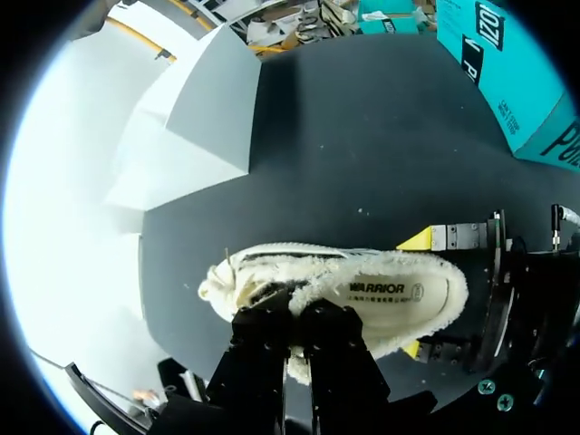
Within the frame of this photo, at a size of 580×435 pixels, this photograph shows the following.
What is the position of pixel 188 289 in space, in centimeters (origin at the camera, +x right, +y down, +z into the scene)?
(-19.1, 11.9, 29.0)

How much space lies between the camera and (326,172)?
8.48 inches

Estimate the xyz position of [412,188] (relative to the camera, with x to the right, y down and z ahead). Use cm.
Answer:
(12.4, -3.6, 17.3)

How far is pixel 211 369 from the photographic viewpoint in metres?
0.250

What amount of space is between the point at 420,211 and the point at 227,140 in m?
0.242

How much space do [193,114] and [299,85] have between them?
0.183 metres

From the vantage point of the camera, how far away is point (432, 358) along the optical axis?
9.6 cm

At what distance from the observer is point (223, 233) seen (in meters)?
0.267

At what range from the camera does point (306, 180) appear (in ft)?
0.737

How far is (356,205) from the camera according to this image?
19.7 cm

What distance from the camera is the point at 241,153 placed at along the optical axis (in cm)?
24.9

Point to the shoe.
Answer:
[381,290]

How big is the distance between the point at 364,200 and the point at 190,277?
297 mm

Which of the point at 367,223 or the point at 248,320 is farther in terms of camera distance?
the point at 367,223

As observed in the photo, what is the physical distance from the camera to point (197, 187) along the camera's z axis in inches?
11.32

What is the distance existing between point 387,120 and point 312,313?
0.225 meters

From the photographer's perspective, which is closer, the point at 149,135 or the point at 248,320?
the point at 248,320

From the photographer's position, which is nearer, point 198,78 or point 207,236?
point 198,78
